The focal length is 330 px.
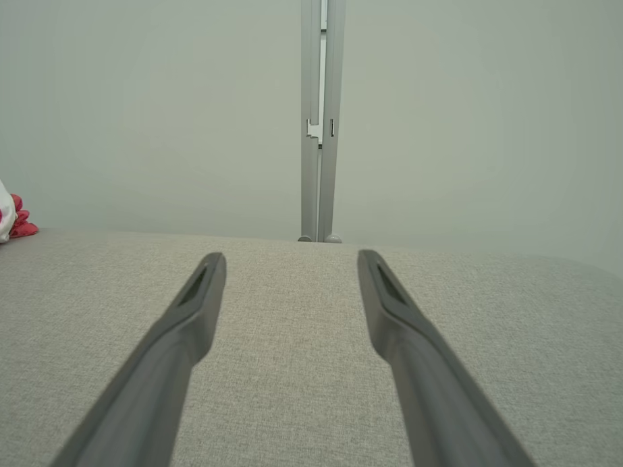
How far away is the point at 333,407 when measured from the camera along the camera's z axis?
0.776 ft

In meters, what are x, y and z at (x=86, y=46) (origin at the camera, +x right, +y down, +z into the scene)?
(-0.479, -0.400, 0.654)

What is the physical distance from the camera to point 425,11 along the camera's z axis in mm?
598

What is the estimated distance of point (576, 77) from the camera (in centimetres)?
61.4

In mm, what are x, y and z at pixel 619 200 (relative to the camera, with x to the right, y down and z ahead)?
(604, -64, 690)

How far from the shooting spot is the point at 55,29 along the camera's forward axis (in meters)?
0.643

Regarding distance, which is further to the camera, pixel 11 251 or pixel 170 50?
pixel 170 50

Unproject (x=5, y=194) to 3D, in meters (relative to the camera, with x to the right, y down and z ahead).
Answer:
(-0.470, -0.060, 0.459)

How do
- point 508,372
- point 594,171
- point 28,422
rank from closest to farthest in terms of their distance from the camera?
point 28,422
point 508,372
point 594,171

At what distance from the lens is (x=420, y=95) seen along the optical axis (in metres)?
0.655

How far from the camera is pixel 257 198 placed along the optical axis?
765 mm

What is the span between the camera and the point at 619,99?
0.619 m

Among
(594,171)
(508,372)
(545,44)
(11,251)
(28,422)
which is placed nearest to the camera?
(28,422)

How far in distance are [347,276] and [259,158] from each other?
0.427 m

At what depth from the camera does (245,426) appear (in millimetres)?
219

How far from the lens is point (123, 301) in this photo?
1.076ft

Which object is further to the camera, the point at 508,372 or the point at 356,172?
the point at 356,172

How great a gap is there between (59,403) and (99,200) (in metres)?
0.715

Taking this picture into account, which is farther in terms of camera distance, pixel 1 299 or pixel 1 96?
pixel 1 96

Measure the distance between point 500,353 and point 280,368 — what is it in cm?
18.7

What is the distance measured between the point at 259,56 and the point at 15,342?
60.5cm

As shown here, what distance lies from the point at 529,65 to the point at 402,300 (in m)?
0.711

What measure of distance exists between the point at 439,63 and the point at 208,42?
44.3 cm
